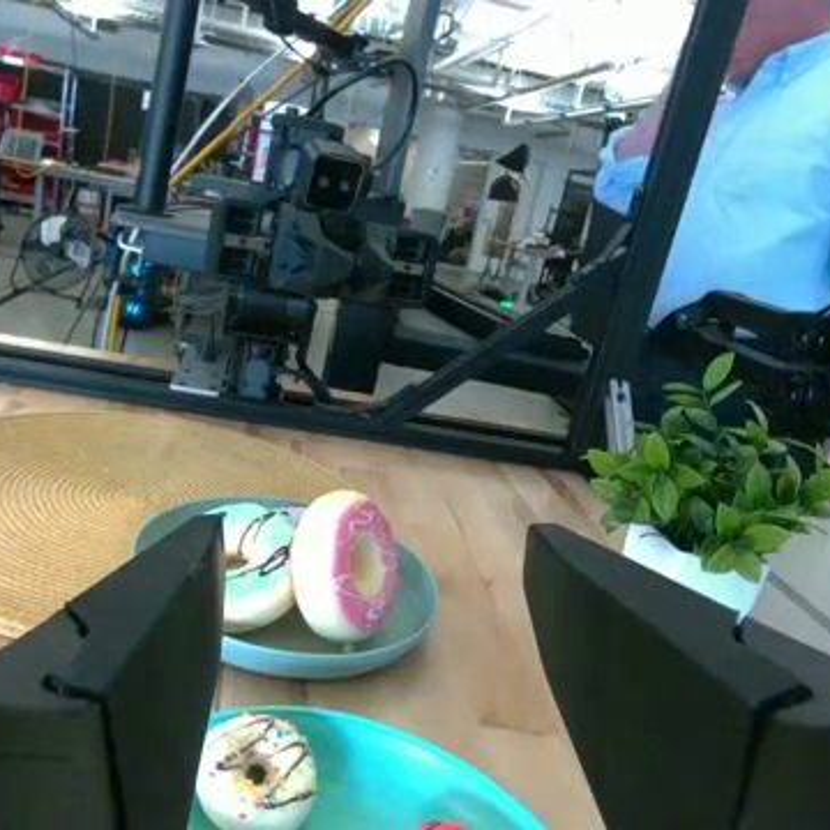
Hey, is the white-iced donut at (257, 526) within 24 centimeters of your fingertips right now?
(A) No
(B) Yes
Answer:
(A)
Check whether the pink-iced donut at (344, 552) sits less than 40 centimeters away from the jaw tips.
(A) Yes
(B) No
Answer:
(A)
